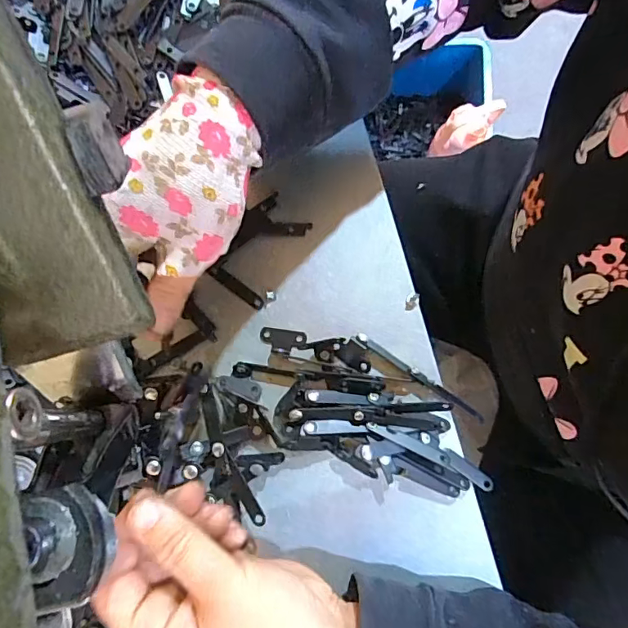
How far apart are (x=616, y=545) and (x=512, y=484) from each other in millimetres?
93

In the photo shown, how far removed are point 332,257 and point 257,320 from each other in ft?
0.208

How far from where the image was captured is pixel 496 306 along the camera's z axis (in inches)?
17.24

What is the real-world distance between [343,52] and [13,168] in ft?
0.588

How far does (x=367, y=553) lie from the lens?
291 millimetres

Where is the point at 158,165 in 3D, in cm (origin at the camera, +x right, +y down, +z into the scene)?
(-6.9, -6.5, 21.7)

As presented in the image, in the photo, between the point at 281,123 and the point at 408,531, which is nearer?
the point at 281,123

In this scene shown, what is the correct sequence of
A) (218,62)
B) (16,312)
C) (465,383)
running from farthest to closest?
(465,383), (218,62), (16,312)

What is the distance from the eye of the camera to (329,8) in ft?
0.774

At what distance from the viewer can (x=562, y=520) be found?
1.482 feet

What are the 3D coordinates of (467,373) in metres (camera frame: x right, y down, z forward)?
(0.187, 0.072, 0.602)

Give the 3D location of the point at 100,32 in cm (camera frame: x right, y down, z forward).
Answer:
(-15.7, -20.7, 36.2)

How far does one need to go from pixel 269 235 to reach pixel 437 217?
238mm

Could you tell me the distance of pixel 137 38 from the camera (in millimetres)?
360

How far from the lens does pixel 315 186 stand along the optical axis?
1.090ft

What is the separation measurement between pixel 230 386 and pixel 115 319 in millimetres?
157

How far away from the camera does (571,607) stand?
428 millimetres

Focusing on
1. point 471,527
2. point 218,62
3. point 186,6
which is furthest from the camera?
point 186,6

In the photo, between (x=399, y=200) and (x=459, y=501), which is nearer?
(x=459, y=501)

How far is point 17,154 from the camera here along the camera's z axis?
121 mm

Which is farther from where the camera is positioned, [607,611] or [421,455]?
[607,611]

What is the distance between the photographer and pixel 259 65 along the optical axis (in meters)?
0.239

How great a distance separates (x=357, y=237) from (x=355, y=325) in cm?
5.9
